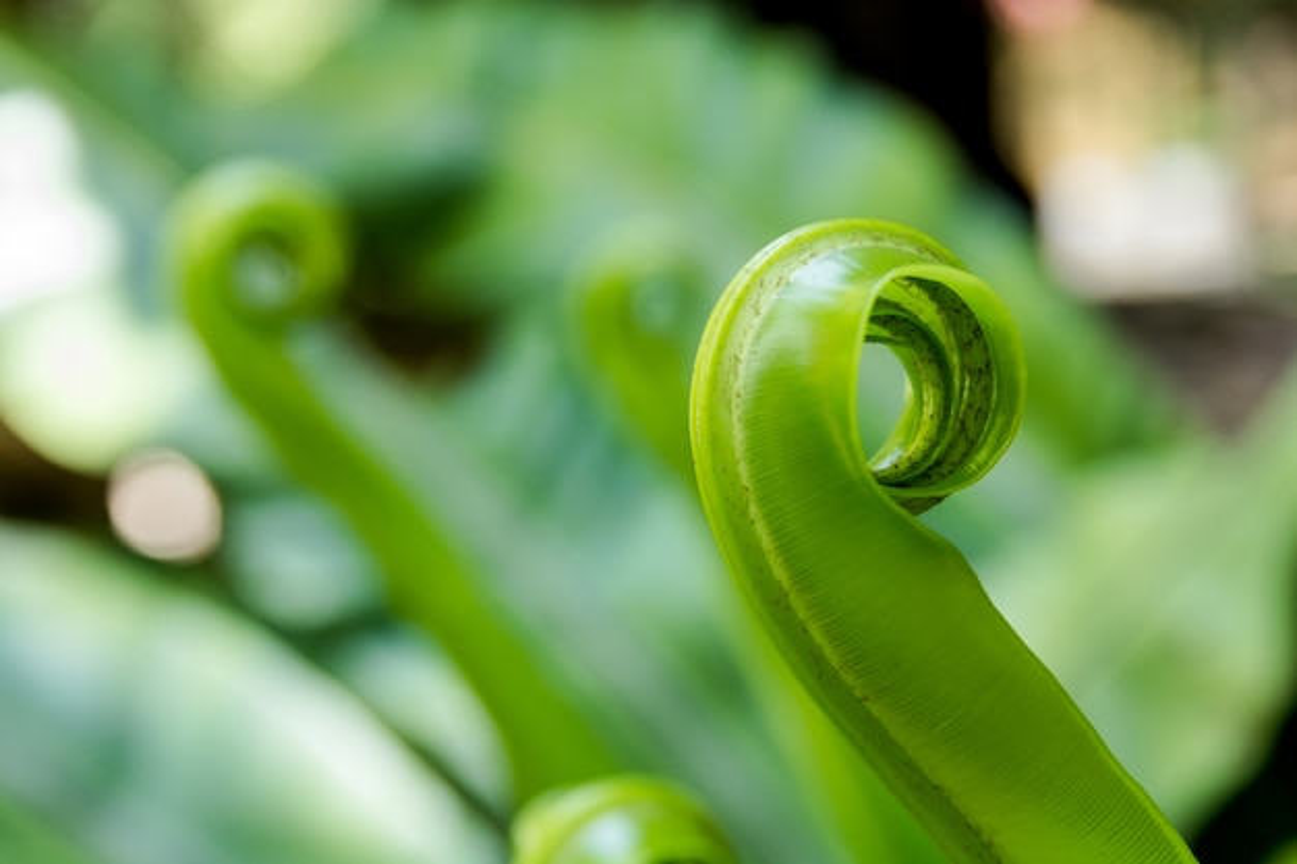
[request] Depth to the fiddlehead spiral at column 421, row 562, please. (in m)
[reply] around 0.532 meters
